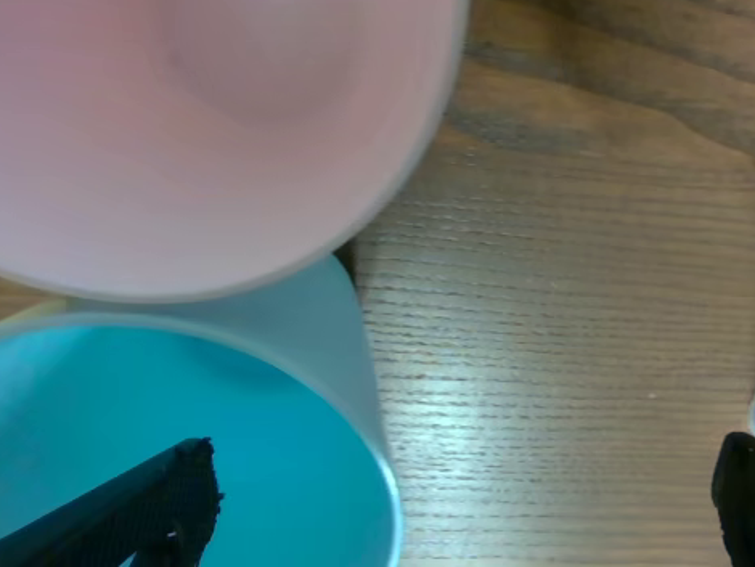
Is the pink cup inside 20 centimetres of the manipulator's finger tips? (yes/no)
Yes.
